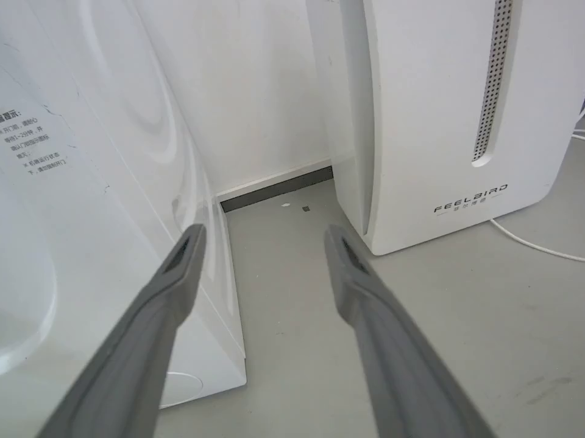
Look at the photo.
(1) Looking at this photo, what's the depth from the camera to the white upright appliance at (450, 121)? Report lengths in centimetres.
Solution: 45.7 centimetres
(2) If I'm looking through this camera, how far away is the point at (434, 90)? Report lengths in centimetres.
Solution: 41.9 centimetres
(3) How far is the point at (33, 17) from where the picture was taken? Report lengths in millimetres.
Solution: 179 millimetres
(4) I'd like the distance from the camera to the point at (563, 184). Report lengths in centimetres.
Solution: 70.0 centimetres
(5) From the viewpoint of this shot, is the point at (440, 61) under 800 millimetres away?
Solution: Yes
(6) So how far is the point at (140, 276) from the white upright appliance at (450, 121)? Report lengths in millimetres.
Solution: 464 millimetres
